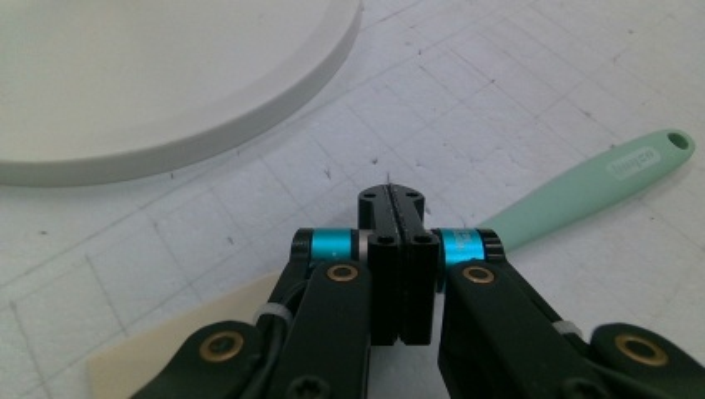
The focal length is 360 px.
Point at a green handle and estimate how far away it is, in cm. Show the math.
Pixel: (621, 172)
Endpoints: (578, 166), (599, 210)
Size in pixels = √((599 − 578)² + (210 − 166)²) = 49 px
True size ≈ 1.7 cm
Distance from the camera = focal length × true size ÷ size in pixels = 360 × 1.7 ÷ 49 = 12.5 cm
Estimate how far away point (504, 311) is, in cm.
6.0
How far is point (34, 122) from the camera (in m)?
0.112
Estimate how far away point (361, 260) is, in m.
0.081
